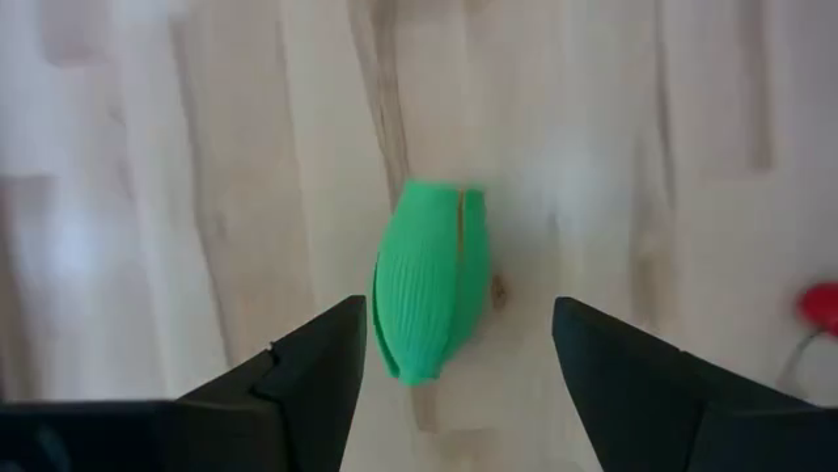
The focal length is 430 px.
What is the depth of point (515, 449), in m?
0.229
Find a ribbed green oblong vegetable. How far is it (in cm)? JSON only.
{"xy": [432, 268], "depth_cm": 19.0}
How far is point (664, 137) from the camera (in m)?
0.220
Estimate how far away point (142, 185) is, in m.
0.253
